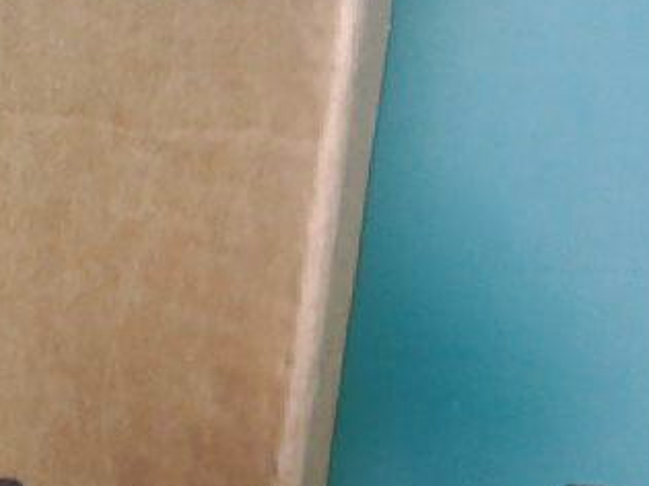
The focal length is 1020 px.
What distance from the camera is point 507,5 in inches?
9.36

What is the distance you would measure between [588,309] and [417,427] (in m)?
0.047

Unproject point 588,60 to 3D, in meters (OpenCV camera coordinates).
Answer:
(0.059, -0.041, 0.236)

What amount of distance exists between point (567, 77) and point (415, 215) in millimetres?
46

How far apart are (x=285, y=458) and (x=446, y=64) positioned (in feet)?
0.415

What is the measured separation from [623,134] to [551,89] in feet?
0.062

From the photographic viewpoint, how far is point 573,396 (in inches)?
9.25

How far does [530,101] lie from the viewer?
0.237 metres

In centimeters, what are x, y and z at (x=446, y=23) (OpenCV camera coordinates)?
(2.8, -5.0, 23.9)

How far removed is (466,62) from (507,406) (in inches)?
3.15

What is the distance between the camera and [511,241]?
23.7 centimetres

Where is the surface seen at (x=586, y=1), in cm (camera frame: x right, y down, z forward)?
(5.9, -5.4, 23.6)

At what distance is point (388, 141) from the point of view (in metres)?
0.240

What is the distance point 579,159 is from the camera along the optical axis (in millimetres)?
236

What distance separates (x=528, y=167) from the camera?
23.7 cm

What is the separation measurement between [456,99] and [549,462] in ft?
0.283

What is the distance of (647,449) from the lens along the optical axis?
23.3 cm

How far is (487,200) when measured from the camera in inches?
9.35
